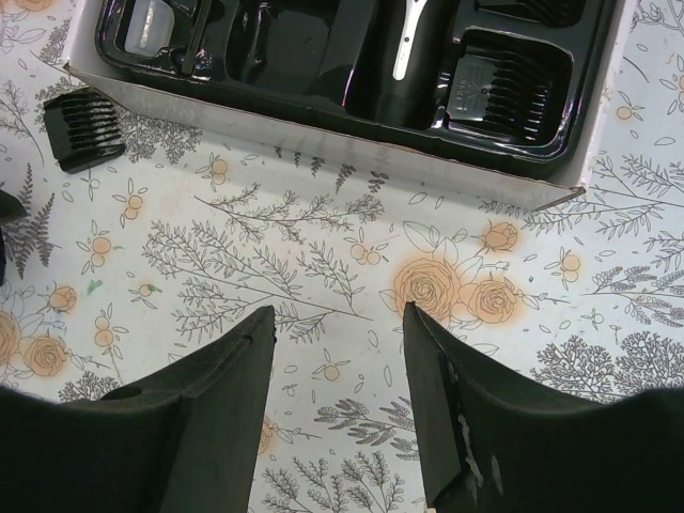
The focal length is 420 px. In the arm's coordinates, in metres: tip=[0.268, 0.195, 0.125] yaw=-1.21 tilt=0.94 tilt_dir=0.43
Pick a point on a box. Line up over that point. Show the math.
Box: pixel (395, 160)
Where the gripper would land: (356, 304)
Gap right in the image ~ 0.024 m
Gap up in the image ~ 0.077 m
Image right, in the arm's axes = (cos(yaw), sin(yaw)) = (cos(-1.21), sin(-1.21)) = (0.353, -0.936)
Image up, in the arm's axes = (-sin(yaw), cos(yaw)) = (0.936, 0.353)
Move = gap right * image right + gap up * image up = 0.024 * (0.353, -0.936) + 0.077 * (0.936, 0.353) = (0.081, 0.005) m
New position = tip + move = (0.268, 0.195) + (0.081, 0.005) = (0.349, 0.200) m
Length of the move = sqrt(0.081**2 + 0.005**2) = 0.081 m
Already lined up (within 0.02 m)? 0.081 >= 0.02, so no
